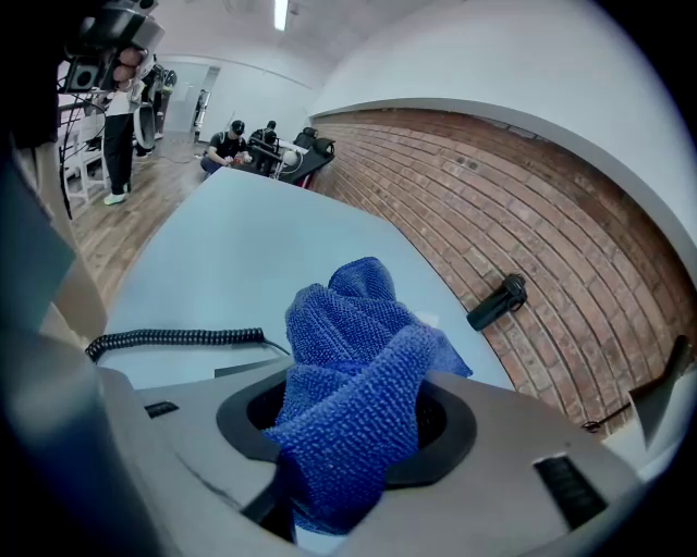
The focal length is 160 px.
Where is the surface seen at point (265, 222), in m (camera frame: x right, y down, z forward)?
(-0.168, -0.109, 0.300)

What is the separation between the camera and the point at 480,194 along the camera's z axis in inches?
19.27

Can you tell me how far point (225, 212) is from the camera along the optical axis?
0.853ft

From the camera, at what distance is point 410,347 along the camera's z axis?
0.068 m

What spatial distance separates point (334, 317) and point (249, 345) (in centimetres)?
11.7

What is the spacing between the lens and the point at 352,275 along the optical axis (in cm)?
10.6

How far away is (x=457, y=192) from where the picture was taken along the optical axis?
0.566m

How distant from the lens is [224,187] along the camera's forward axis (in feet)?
1.047

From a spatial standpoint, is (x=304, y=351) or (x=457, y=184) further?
(x=457, y=184)

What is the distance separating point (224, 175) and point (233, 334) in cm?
48.7

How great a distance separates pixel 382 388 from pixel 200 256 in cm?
25.2

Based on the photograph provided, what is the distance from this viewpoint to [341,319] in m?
0.084

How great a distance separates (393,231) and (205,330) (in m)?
0.753

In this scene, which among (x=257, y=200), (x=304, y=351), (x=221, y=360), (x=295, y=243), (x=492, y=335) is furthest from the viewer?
(x=492, y=335)

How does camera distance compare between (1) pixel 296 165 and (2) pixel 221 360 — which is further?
(1) pixel 296 165

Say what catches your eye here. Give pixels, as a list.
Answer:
- cloth [351,375]
- cord [175,338]

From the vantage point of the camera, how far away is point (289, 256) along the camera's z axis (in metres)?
0.266

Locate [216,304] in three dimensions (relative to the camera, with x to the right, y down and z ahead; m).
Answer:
(-0.145, 0.030, 0.150)
